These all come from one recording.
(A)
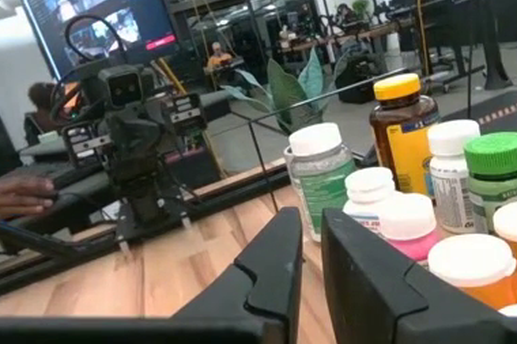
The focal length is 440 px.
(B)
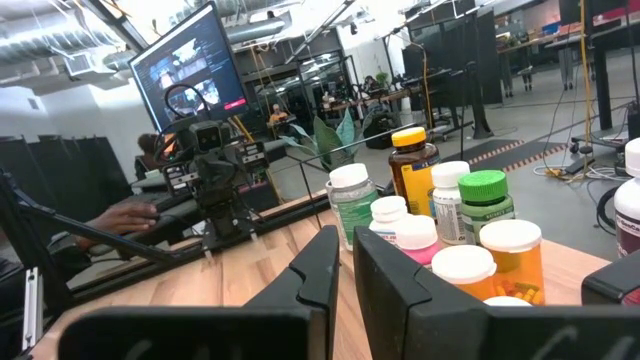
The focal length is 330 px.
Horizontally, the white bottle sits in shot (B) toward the right.
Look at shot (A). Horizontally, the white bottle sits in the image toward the right.
